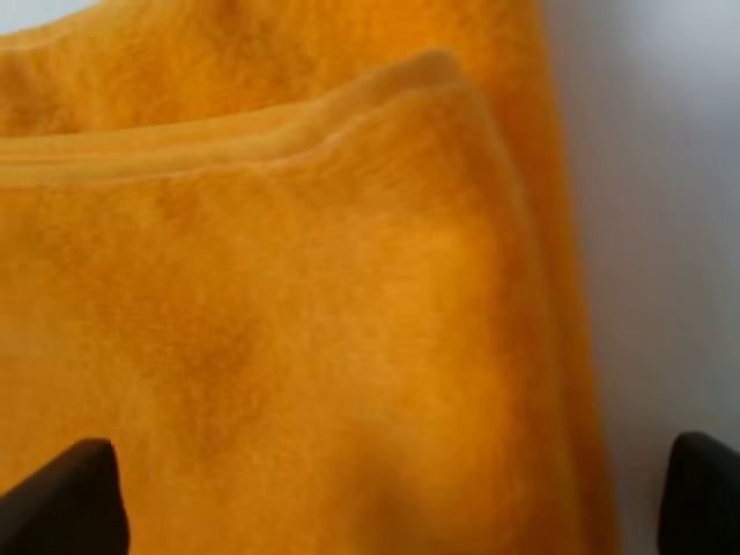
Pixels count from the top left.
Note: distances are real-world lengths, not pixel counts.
I'd like to know the distance between pixel (146,280) and pixel (186,407).
Answer: 0.029 m
Quick one: depth of pixel (593,216)?
Answer: 0.120 m
What's the z-distance of pixel (235,56) from the camera?
Answer: 0.144 m
How far back from the lens is pixel (619,409)?
Answer: 0.121 m
How much is the distance from pixel (660,89) to pixel (619,409)?
Answer: 0.053 m
